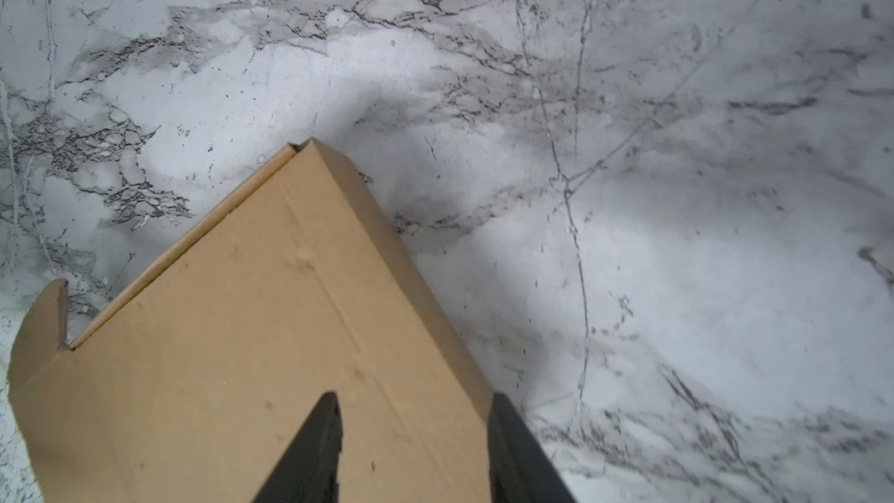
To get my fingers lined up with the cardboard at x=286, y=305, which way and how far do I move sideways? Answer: Left by 5.6 centimetres.
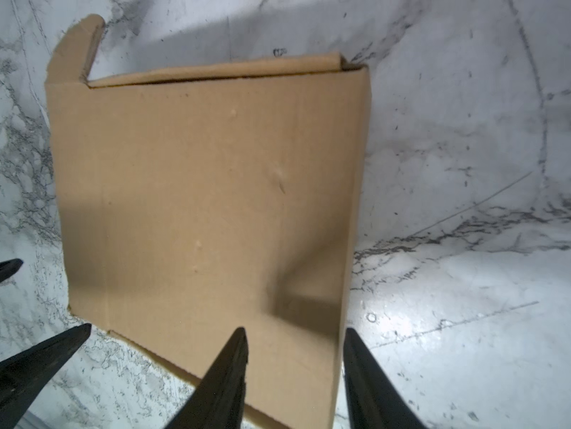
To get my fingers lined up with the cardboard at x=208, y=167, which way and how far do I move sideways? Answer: Left by 4.3 centimetres.
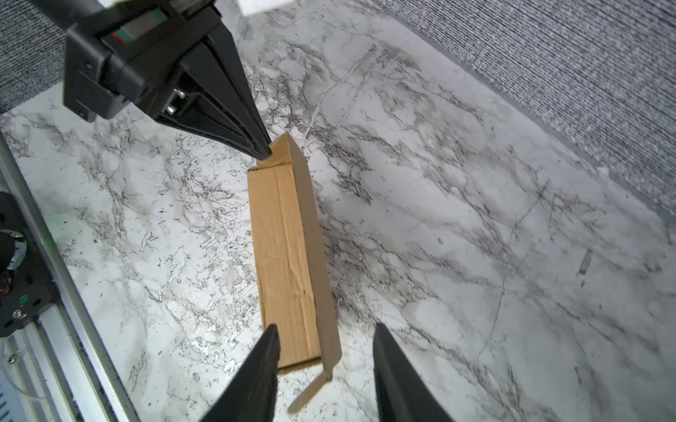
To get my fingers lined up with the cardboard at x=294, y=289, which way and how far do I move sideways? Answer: Left by 2.7 centimetres.
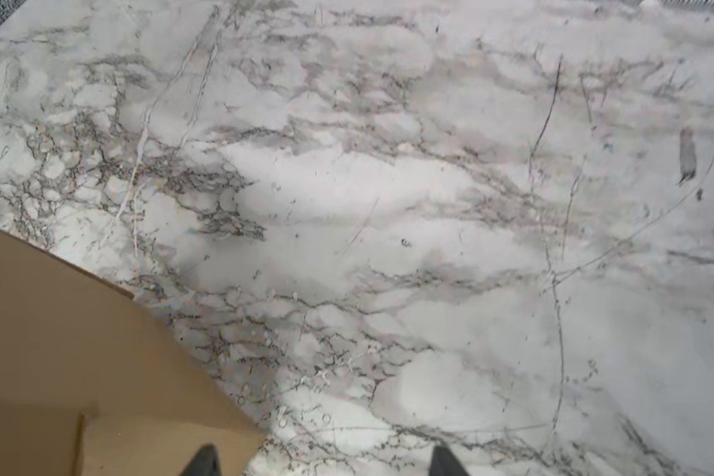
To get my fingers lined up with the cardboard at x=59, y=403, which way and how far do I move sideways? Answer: Left by 9.2 centimetres.
